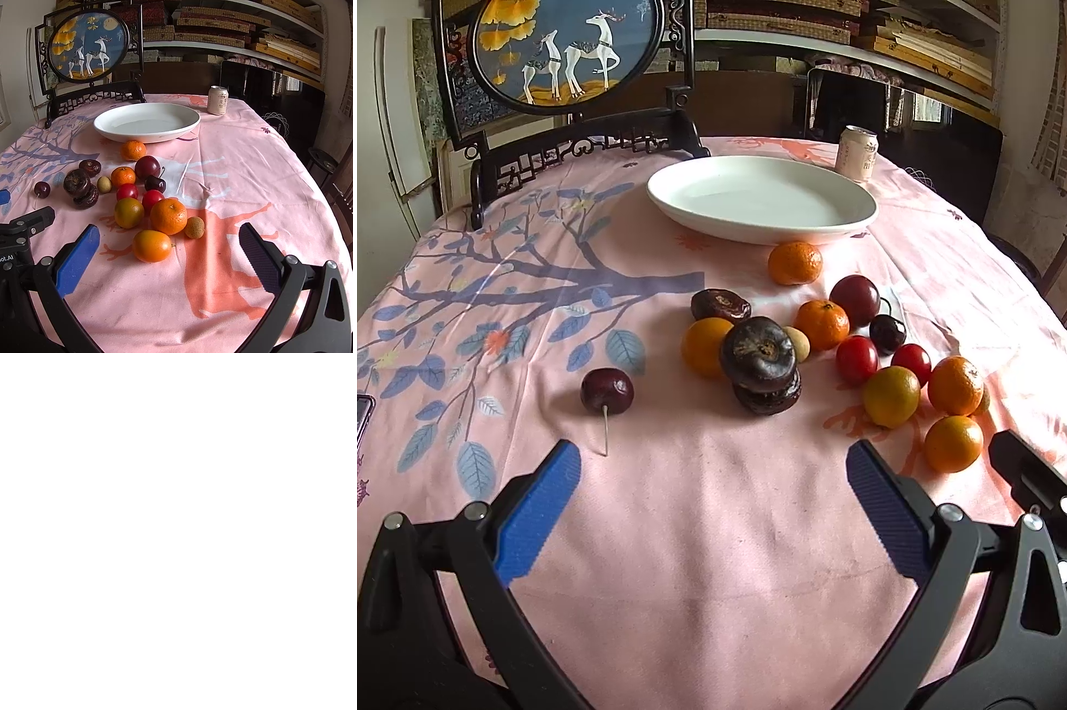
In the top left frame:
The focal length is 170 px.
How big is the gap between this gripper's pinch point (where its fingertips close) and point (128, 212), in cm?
7.0

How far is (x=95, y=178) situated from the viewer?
0.853 ft

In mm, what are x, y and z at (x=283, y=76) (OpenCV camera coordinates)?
(831, -761, 912)

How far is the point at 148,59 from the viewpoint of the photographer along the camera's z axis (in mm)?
1070

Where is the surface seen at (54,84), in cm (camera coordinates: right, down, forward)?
(-118.5, -90.7, 112.0)

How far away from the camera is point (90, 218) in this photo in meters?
0.199

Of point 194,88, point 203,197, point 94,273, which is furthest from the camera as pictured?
point 194,88

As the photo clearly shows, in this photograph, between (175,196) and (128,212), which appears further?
(175,196)

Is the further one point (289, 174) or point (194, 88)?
point (194, 88)

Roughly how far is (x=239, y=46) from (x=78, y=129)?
1.230 metres

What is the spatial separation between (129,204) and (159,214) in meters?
0.038

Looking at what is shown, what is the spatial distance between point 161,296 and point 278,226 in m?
0.176

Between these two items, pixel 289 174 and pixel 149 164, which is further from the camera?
pixel 289 174

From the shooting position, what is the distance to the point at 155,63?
105.0 centimetres

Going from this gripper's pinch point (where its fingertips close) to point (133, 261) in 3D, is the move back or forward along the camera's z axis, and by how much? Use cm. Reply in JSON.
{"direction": "forward", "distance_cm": 3.2}

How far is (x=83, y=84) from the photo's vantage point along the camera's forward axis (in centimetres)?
109.3

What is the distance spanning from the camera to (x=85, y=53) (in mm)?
402

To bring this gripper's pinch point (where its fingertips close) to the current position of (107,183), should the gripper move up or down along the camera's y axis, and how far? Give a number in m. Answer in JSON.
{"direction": "up", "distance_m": 0.028}

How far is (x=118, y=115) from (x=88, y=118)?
0.119m

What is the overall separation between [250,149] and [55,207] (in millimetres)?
390

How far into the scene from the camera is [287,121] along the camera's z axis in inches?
42.88

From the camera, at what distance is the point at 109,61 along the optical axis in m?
0.467

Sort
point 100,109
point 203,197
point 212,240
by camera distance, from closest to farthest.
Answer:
point 212,240 → point 203,197 → point 100,109

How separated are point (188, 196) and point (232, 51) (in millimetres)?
1272

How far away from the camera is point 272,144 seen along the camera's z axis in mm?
363

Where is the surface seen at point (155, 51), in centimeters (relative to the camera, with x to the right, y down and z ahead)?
(-15.2, -97.8, 103.6)

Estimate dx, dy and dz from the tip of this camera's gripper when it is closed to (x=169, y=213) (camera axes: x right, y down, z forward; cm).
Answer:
(-0.3, 0.1, 3.9)
